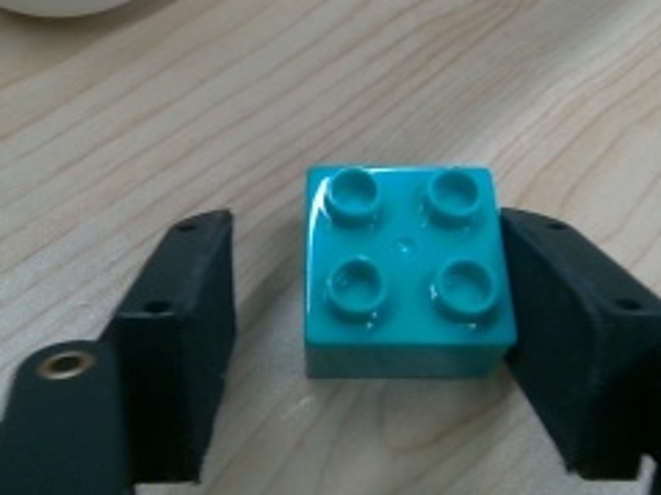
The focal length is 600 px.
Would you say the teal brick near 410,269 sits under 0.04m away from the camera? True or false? False
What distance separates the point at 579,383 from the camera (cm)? It's roughly 7.1cm from the lens.
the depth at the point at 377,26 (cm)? It's 14.4cm away.
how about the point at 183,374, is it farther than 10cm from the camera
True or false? False
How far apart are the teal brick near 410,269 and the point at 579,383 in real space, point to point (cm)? Straight line: 3.0cm.
